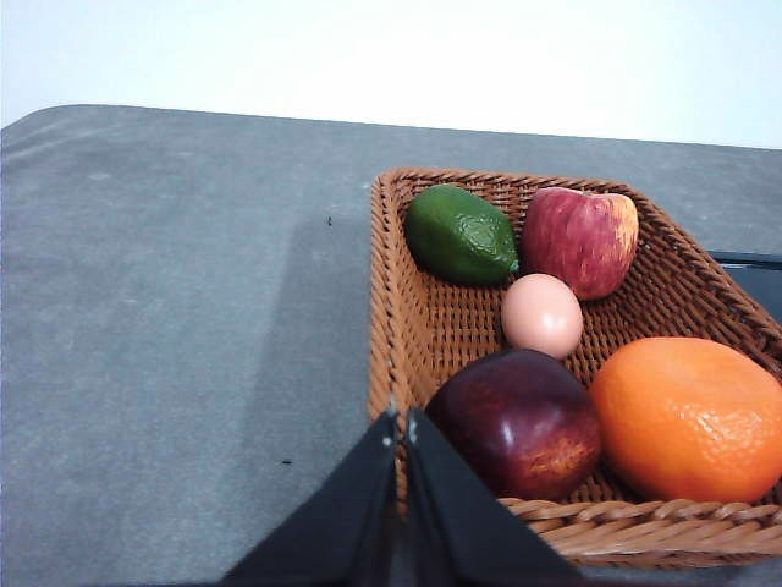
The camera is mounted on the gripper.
**If someone dragged the red-yellow apple to the orange fruit at (690, 420), would that drag bring the object closer to the camera or farther from it?**
closer

**Considering the location of the pinkish egg at (540, 313), what displacement along the camera's left/right, up/down and forward/back would the dark red fruit at (519, 420) need to reach it? I need it in centimetres.**
right by 3.0, up by 3.4, forward by 9.5

**What displacement of the pinkish egg at (540, 313), in camera-frame left/right, up/down and forward/back, would make it coincide with the green avocado-like fruit at (461, 234)? I need it in centimetres.**
left by 3.6, up by 4.8, forward by 5.4

**On the screen, to get to the orange fruit at (690, 420), which vertical direction does the green avocado-like fruit at (461, 234) need to take?**
down

**Should the orange fruit at (690, 420) be slid right or left to be centred horizontally, assuming the camera doesn't move?**
left

**The basket at (391, 318): which way does the dark red fruit at (519, 420) have to move to get there, right or left?**
left

**In the image, should the basket at (391, 318) move up or down to reach the orange fruit at (690, 420)?**
down

